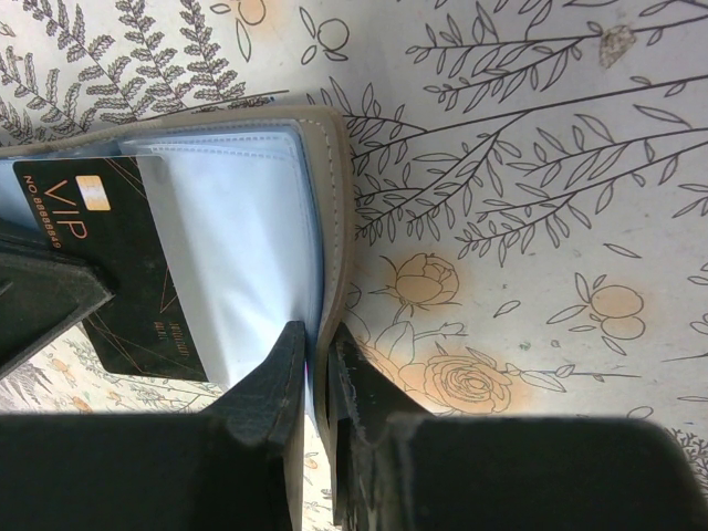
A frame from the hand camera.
What depth does the camera see the spot at (x=603, y=107) at?

about 8.9 cm

distance from camera to the spot at (x=377, y=318)?

about 14.5 cm

What's the range from the camera to the spot at (x=238, y=252)?

about 14.0 cm

is the spot at (x=499, y=341) more distant from the lens than the spot at (x=210, y=345)
Return a boolean.

false

Can you tell if the spot at (x=611, y=499) is closer to the camera than the spot at (x=62, y=253)? Return a boolean.

true

Q: distance between the spot at (x=603, y=107) and the spot at (x=499, y=341)?

about 6.5 cm

